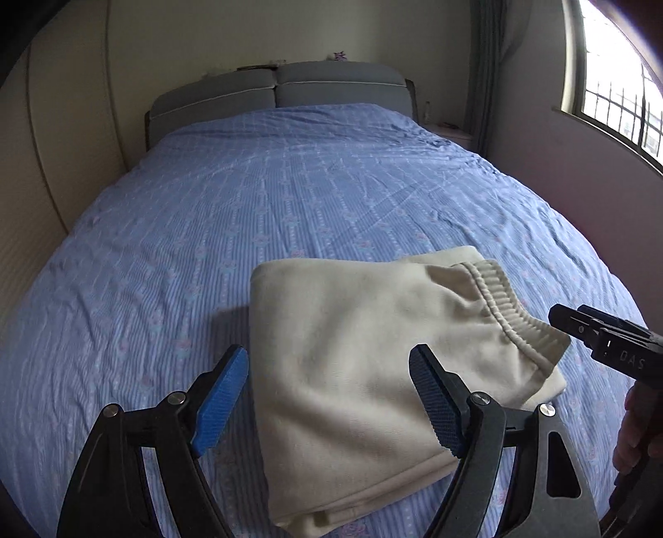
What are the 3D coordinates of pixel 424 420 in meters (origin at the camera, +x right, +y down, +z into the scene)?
(0.072, 0.106, 0.163)

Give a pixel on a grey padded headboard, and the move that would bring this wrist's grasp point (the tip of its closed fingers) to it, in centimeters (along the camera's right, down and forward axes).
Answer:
[278, 91], offset (-31.9, -121.3, 110.6)

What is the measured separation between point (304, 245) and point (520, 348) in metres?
0.32

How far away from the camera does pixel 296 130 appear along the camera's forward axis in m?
0.95

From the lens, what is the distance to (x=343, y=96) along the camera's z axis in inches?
49.29

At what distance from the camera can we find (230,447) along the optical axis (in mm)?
186

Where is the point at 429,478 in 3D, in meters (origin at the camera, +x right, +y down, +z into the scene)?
(0.078, 0.154, 0.142)

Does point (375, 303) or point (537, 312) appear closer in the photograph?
point (375, 303)

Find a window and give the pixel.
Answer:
[613, 75]

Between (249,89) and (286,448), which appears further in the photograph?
(249,89)

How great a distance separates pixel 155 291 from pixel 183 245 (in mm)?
107

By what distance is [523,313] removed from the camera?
0.23 m

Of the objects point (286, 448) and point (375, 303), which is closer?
point (286, 448)

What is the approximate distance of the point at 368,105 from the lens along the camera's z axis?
117.3 centimetres

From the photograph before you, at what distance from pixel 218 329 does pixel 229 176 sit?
475 mm

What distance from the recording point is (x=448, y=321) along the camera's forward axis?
0.22 meters

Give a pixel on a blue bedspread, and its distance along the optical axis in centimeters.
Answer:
[249,199], 48.7 centimeters

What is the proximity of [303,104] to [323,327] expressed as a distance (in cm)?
150.6

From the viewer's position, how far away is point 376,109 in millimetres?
1122

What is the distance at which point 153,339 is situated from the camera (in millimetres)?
260
